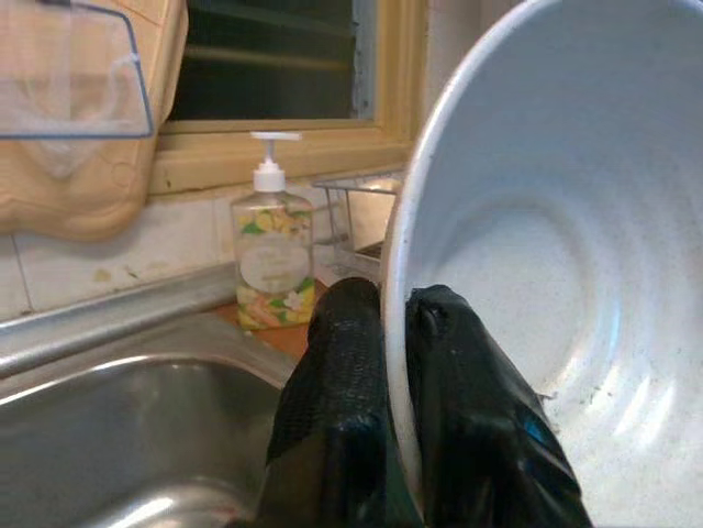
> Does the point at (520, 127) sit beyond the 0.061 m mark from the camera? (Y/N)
Y
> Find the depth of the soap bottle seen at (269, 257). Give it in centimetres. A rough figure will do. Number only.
41
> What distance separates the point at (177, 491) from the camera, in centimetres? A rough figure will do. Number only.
40
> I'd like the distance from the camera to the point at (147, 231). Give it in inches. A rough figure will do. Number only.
18
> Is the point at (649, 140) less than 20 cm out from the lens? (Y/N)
Y
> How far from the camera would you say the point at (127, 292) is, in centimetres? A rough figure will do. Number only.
44
